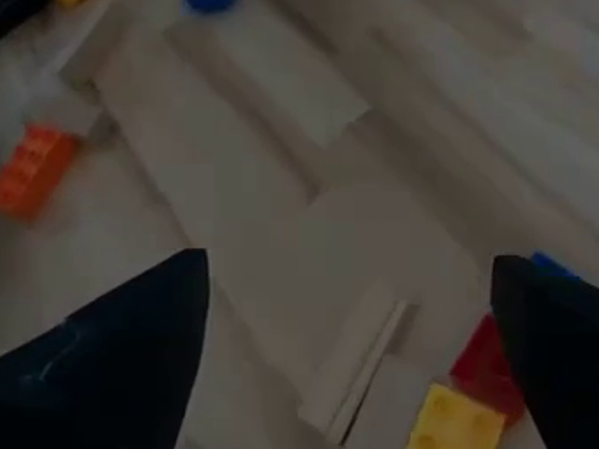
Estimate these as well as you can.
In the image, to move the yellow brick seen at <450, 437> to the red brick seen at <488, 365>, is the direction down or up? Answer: Up.
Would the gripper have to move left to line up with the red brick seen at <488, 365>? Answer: No.
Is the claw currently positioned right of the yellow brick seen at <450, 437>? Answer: No.
